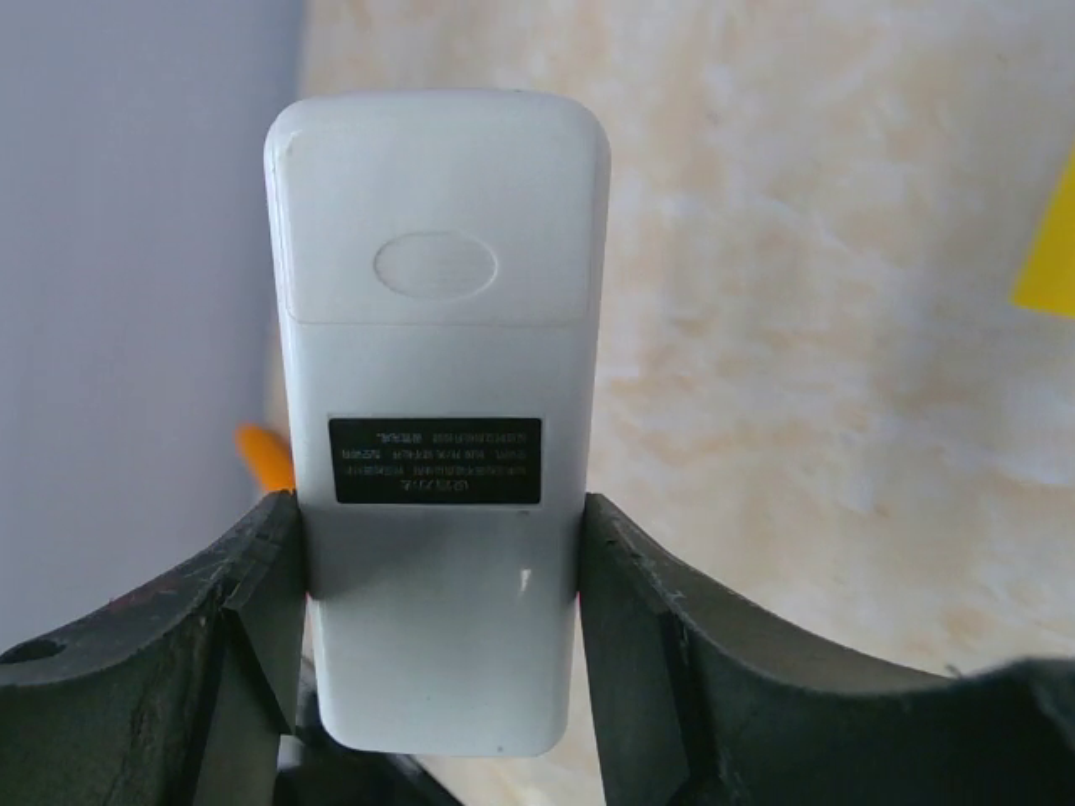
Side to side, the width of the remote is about 5.2 centimeters.
